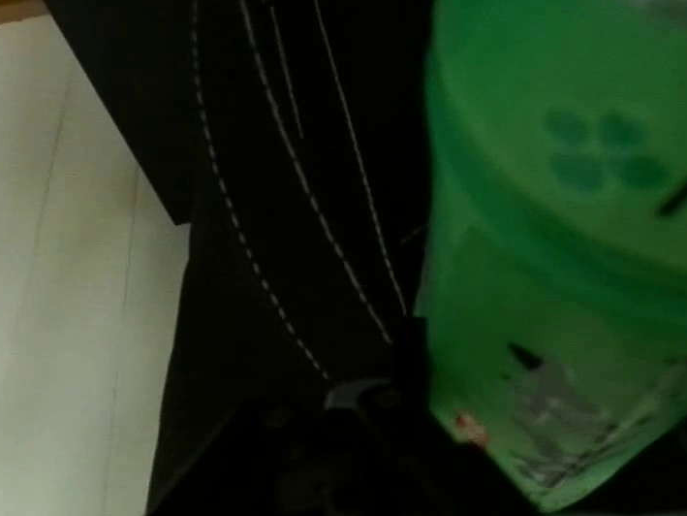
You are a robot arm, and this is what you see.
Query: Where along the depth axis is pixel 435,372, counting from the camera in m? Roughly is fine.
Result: ~0.13 m
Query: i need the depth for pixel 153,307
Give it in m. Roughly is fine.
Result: ~0.55 m
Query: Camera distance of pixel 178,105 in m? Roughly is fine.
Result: ~0.49 m
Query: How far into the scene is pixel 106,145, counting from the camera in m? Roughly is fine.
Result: ~0.69 m
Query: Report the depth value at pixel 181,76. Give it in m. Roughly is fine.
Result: ~0.47 m
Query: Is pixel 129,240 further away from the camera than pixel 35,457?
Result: Yes
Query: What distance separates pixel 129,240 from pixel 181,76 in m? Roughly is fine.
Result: ~0.18 m
